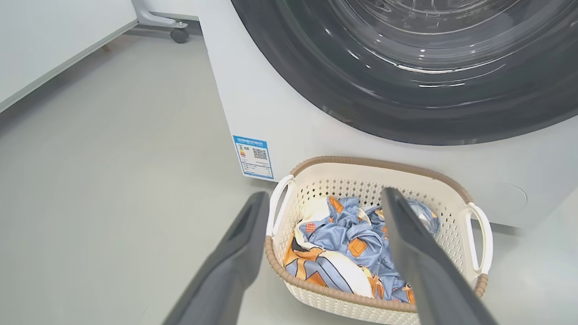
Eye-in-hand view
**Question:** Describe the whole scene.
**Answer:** A cream basket with a brown rim sits on a pale grey floor in front of a white washing machine with a dark round door. Crumpled blue, orange and white fabric lies in the basket, and two dark gripper fingers reach in from the bottom of the view. A blue and white label is stuck on the front of the machine.

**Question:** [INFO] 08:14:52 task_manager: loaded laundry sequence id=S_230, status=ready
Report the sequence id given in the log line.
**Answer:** S_230

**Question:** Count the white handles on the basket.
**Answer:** Two handles

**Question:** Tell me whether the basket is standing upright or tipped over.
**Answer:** The basket is standing upright.

**Question:** What depth does the camera see the blue label at 252,157 at? (Unit: meters)
**Answer:** The camera is 0.570 m from the blue label at 252,157.

